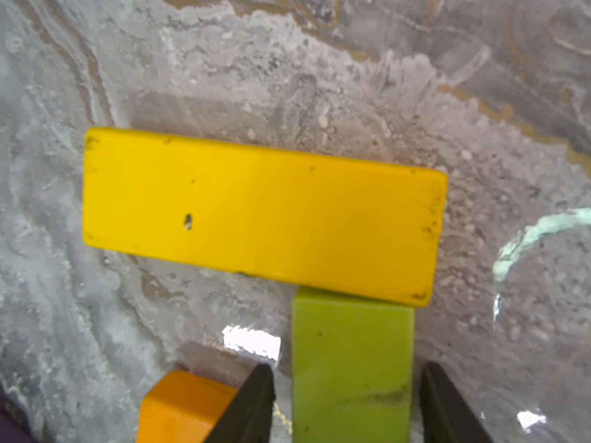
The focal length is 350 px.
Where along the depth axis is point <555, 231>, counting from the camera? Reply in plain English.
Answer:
Estimated at 8.1 cm.
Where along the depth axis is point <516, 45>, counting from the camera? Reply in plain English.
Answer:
Estimated at 7.5 cm.
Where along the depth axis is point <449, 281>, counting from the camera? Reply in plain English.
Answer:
Estimated at 9.1 cm.
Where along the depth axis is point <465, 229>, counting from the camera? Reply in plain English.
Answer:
Estimated at 8.7 cm.
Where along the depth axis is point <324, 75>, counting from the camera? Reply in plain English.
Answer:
Estimated at 8.9 cm.
